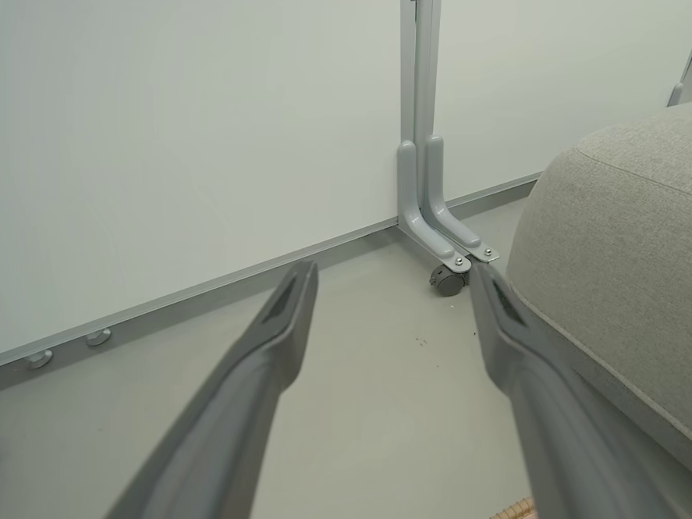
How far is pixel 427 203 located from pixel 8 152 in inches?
25.44

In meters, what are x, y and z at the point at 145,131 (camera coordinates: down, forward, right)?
(-0.165, 0.510, -0.256)

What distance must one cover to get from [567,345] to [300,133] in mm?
493

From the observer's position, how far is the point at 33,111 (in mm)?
446

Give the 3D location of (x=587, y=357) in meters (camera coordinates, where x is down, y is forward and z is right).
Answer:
(0.123, 0.446, 0.300)

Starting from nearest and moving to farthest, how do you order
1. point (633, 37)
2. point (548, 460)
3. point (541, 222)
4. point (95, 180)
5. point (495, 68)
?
point (548, 460) → point (541, 222) → point (95, 180) → point (495, 68) → point (633, 37)

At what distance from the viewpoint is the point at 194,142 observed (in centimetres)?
54.4

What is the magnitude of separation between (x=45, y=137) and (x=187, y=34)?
8.11 inches

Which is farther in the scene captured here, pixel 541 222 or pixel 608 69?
pixel 608 69

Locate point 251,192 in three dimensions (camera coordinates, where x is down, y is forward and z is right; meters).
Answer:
(-0.107, 0.621, -0.147)

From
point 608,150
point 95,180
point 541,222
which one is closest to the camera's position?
point 608,150

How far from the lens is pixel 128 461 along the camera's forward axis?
1.661 feet

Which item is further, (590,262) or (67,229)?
(67,229)

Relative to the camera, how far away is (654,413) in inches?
15.07

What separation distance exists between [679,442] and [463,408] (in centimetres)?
24.7

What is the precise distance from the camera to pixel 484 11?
63.9cm

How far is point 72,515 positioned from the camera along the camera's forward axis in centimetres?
46.0

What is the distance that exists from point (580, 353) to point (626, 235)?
172mm

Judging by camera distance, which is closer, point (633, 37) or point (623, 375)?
point (623, 375)

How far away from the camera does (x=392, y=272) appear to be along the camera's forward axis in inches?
30.12

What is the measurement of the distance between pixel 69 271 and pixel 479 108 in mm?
752

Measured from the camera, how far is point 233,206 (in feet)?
2.028

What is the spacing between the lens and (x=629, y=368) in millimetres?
392
